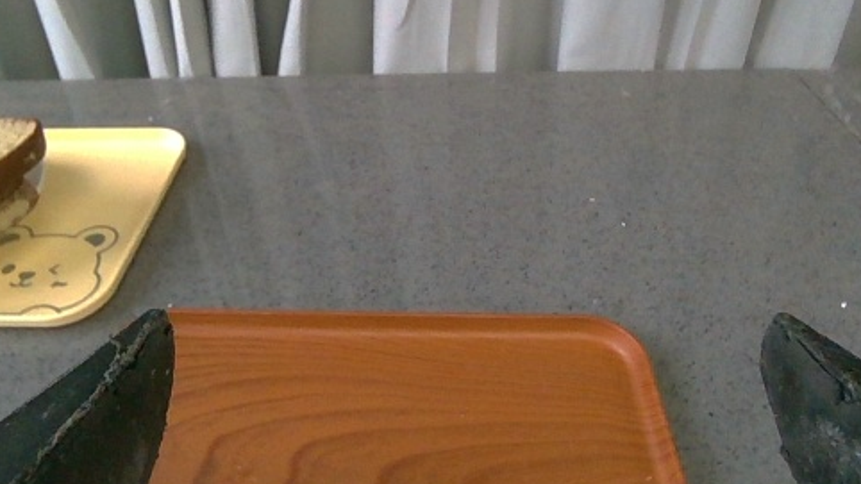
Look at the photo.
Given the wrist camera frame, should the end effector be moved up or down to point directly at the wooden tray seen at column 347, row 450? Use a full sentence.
For the fingers to point right at the wooden tray seen at column 347, row 450, the wrist-cam view says move down.
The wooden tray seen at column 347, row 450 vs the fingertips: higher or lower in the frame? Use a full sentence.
In the frame, the wooden tray seen at column 347, row 450 appears lower than the fingertips.
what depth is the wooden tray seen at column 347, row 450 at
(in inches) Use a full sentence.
The depth of the wooden tray seen at column 347, row 450 is 14.1 inches.
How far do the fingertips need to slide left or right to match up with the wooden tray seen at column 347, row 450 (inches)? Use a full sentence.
Measured left/right from the fingertips, the wooden tray seen at column 347, row 450 sits 1.6 inches left.
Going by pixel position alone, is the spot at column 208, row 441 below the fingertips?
Yes.
